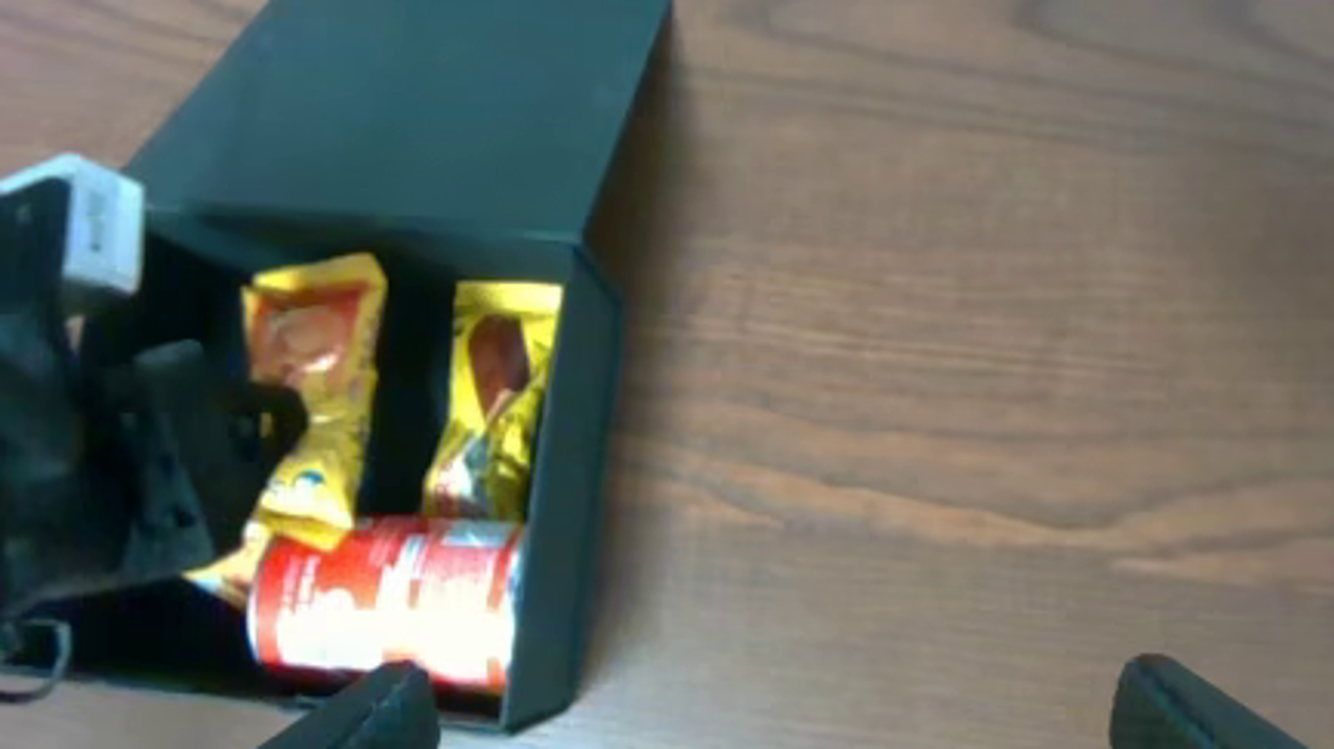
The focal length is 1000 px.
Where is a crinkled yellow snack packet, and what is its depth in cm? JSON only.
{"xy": [315, 303], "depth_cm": 39.9}
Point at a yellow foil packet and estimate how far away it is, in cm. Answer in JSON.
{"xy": [506, 312], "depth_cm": 43.5}
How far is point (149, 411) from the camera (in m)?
0.284
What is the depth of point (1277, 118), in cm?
45.6
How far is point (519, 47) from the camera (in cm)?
46.4
